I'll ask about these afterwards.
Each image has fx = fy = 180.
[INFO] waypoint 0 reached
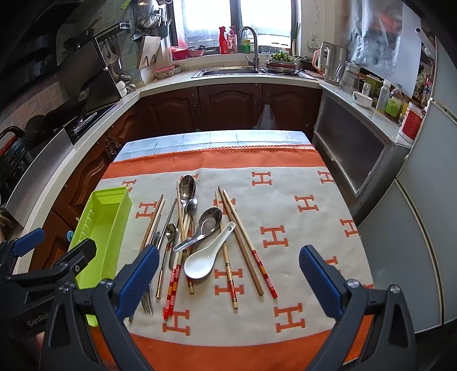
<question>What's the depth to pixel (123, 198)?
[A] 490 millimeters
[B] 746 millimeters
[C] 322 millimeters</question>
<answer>[C] 322 millimeters</answer>
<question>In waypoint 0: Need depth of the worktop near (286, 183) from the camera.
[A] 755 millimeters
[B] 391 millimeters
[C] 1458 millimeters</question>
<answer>[B] 391 millimeters</answer>
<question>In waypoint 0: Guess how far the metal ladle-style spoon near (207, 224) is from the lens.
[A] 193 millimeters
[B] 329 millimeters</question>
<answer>[B] 329 millimeters</answer>
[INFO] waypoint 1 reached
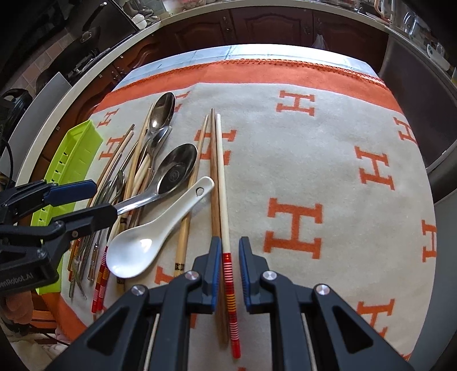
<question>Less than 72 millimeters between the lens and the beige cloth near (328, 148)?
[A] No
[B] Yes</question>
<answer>[A] No</answer>
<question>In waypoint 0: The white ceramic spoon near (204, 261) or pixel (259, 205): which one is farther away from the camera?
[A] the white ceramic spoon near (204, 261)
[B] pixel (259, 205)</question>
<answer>[B] pixel (259, 205)</answer>
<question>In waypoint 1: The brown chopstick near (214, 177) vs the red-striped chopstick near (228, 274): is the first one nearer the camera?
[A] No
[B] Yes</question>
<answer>[A] No</answer>
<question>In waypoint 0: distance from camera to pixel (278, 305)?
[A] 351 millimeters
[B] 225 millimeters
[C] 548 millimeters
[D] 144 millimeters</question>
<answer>[B] 225 millimeters</answer>
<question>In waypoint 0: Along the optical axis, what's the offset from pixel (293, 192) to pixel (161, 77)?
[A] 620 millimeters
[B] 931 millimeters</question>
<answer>[A] 620 millimeters</answer>
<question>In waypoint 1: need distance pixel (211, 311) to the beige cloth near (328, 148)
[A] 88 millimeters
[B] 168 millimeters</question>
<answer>[B] 168 millimeters</answer>
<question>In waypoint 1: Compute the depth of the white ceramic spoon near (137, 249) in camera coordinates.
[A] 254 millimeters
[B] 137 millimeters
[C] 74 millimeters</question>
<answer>[B] 137 millimeters</answer>
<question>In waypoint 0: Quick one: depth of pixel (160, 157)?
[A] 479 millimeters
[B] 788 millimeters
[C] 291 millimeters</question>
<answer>[A] 479 millimeters</answer>
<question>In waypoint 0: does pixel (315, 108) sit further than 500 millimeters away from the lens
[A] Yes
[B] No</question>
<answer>[A] Yes</answer>
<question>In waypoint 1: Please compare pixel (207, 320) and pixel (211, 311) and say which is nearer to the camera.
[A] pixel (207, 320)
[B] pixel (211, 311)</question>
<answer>[B] pixel (211, 311)</answer>
